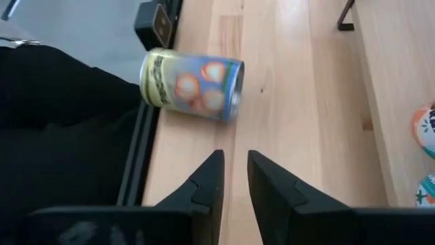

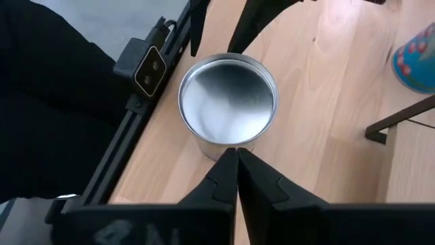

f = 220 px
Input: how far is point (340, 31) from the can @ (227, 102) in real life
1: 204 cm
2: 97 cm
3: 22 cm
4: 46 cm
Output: 3
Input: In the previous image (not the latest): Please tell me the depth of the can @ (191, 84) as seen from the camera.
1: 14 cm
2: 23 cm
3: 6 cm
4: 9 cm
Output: 2
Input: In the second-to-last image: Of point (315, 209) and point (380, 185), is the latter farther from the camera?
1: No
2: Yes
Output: 2
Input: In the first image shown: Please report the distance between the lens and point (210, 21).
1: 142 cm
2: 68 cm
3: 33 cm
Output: 3
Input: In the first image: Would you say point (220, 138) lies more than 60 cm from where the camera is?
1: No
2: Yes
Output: 1
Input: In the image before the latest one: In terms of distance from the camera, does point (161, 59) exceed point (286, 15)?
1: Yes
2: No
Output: 2
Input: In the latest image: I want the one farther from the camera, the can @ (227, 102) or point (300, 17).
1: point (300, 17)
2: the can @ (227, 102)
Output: 1
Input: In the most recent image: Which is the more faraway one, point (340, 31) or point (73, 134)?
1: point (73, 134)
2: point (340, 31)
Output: 1
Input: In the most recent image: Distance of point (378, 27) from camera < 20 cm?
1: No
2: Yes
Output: 1
